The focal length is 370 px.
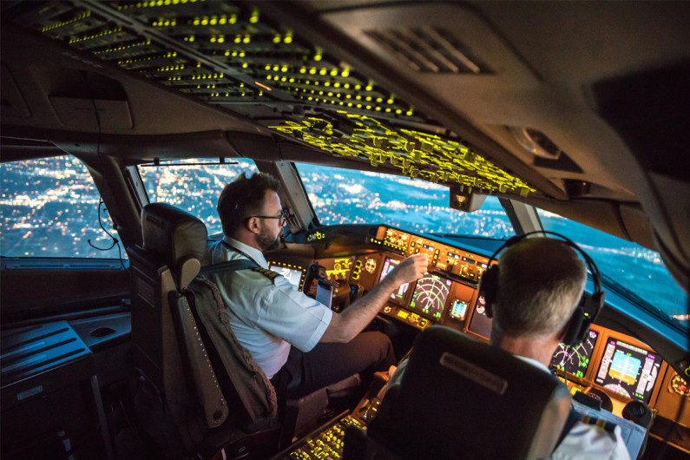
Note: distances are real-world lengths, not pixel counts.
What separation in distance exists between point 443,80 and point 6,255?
380 centimetres

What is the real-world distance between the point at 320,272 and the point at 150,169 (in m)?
2.10

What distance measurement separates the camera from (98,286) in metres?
3.26

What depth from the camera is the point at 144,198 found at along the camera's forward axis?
3.69m

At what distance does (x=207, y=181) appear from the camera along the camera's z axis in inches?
133

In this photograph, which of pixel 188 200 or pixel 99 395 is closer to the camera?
pixel 99 395

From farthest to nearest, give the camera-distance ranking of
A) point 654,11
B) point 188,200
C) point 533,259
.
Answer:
point 188,200
point 533,259
point 654,11

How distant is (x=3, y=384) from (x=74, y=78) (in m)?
1.76

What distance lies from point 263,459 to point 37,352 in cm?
147

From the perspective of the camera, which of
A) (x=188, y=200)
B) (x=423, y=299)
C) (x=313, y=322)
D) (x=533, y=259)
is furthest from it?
(x=188, y=200)

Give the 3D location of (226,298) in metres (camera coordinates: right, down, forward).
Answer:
(-0.52, 0.30, 1.63)

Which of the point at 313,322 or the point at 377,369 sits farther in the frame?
the point at 377,369

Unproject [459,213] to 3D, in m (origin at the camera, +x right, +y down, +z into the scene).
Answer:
(0.78, -0.11, 2.54)

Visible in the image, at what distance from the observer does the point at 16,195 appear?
2.85 metres

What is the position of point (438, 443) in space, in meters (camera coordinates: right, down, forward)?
(0.21, 0.47, 0.82)

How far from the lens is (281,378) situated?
1.87 metres

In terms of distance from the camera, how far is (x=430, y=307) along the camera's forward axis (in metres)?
2.60

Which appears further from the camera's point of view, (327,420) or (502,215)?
(502,215)

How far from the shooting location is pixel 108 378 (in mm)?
2543

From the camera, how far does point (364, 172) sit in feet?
8.61

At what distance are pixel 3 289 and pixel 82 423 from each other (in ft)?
4.86

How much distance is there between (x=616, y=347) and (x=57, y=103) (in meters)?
3.54

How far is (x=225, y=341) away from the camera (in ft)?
5.10
